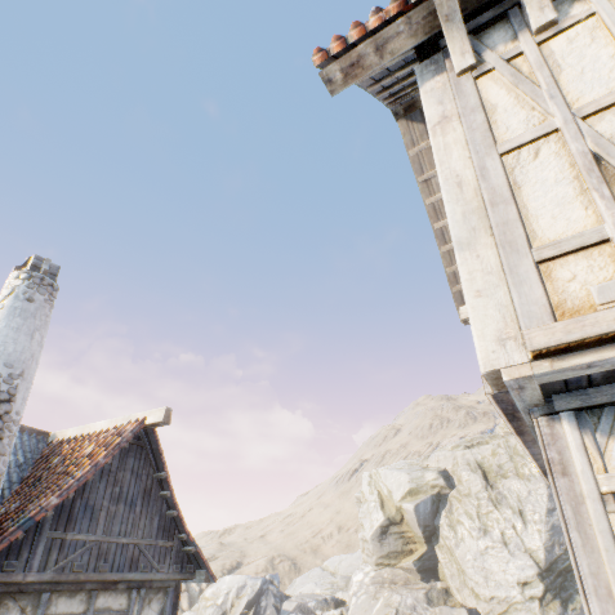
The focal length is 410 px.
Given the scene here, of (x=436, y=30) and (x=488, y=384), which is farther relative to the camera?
(x=436, y=30)

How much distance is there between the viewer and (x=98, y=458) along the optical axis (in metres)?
7.28

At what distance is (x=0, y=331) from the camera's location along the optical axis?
6612 millimetres

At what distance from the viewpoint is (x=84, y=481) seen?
6.85m

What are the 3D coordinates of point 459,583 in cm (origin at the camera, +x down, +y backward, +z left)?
(2010, -2750, -1107)

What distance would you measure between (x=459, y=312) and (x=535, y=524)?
90.2ft

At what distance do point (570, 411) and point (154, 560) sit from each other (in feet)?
27.7

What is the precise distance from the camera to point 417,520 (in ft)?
101

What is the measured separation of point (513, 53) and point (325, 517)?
73.0 m

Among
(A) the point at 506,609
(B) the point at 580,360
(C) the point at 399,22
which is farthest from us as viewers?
(A) the point at 506,609

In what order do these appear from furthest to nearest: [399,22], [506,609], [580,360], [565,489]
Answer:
[506,609]
[399,22]
[565,489]
[580,360]

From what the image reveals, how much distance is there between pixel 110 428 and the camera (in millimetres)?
8736

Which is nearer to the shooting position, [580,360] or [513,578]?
[580,360]

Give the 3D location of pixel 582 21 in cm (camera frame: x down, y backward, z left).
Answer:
(-192, -294, -187)

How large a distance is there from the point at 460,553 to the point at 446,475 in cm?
659

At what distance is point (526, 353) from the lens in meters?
2.07

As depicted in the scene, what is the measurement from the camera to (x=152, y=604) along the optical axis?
302 inches

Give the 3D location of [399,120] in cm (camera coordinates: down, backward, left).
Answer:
(-308, -724, -156)

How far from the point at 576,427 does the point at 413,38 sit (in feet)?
10.7

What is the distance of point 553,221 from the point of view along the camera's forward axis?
2.32 meters

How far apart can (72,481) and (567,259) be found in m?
7.66

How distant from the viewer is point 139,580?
7.56m

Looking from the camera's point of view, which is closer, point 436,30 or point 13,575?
point 436,30
